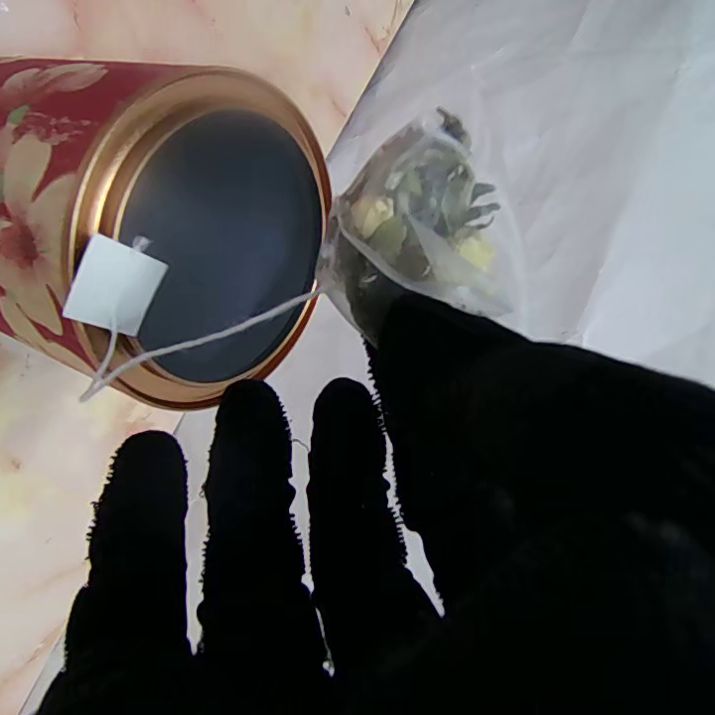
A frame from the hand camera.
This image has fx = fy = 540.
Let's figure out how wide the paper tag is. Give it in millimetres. 19 mm.
